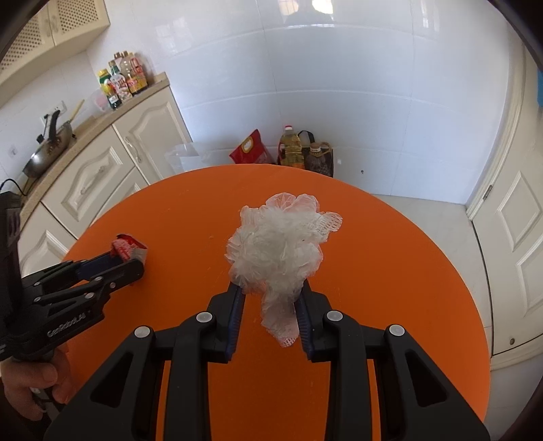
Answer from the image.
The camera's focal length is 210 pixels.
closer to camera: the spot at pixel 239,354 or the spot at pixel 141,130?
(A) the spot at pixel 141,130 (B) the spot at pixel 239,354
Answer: (B)
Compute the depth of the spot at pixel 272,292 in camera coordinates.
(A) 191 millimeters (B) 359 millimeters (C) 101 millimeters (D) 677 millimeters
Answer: (C)
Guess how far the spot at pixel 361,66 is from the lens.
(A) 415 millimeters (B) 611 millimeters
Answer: (B)
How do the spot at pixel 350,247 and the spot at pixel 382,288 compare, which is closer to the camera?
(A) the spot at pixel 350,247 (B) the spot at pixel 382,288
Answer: (B)
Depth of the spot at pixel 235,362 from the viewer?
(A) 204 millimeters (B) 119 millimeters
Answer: (B)
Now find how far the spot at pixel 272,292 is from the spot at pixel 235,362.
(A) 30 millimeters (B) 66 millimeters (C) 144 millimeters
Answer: (B)
